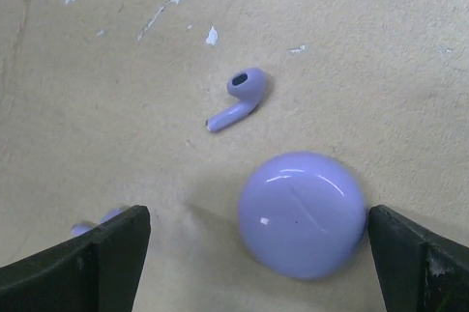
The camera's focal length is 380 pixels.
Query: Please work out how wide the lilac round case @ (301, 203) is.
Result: Around 48 mm, I'd say.
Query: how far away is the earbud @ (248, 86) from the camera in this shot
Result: Roughly 144 mm.
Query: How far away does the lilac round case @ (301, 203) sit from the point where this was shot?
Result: 141 mm.
